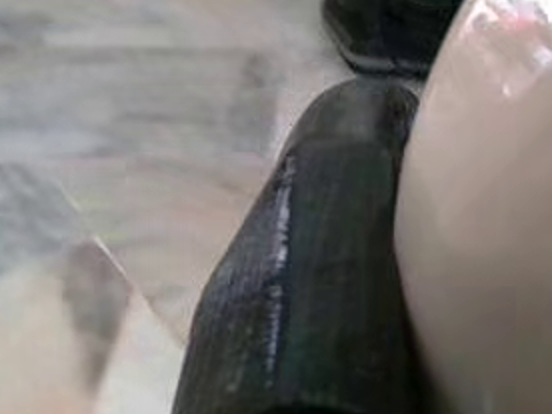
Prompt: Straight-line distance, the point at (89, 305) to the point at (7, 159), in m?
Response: Looks like 0.312 metres.

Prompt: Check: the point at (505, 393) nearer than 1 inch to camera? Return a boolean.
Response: false

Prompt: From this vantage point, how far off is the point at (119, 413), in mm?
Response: Around 943 millimetres.

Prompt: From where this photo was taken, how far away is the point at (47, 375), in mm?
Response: It's about 979 millimetres away.

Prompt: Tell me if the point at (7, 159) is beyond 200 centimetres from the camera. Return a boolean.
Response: false

